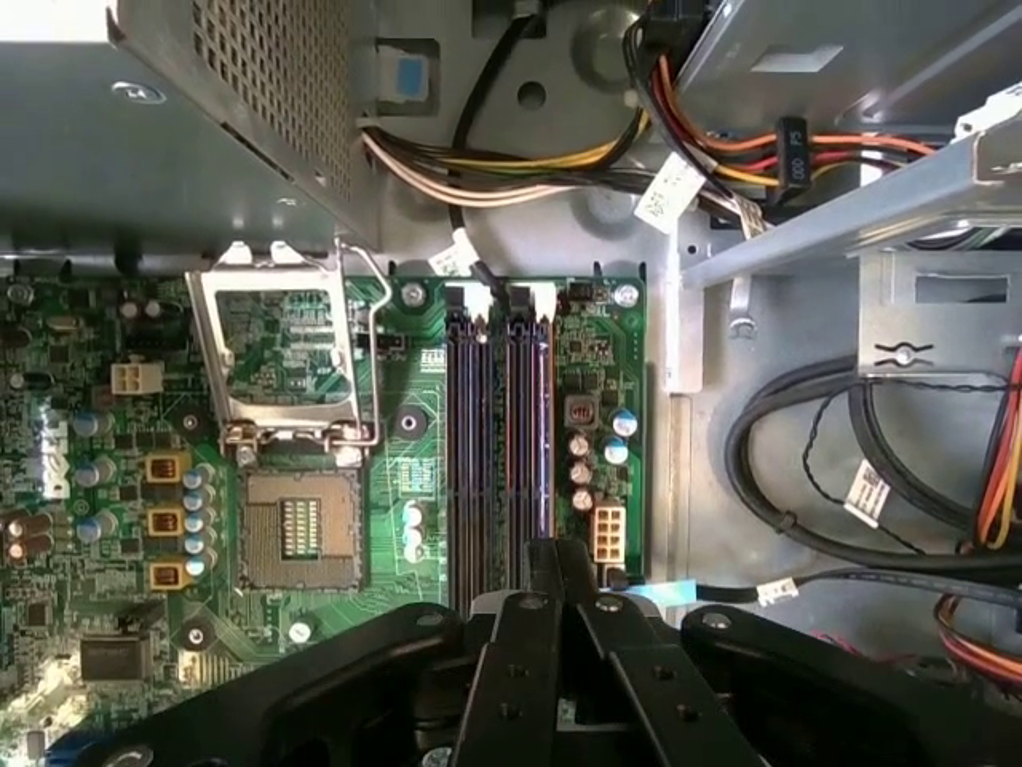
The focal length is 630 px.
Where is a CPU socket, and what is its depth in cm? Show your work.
Position in the image: (296, 529)
Endpoints: (241, 530), (360, 530)
Size in the image = 360 - 241 = 119 px
Physical size ≈ 4.0 cm
Distance from the camera = focal length × physical size / size in the image = 630 × 4.0 / 119 = 21.2 cm
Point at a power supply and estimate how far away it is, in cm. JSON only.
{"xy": [178, 112], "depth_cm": 9.1}
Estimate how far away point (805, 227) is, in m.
0.13
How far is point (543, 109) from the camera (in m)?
0.22
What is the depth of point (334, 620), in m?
0.22
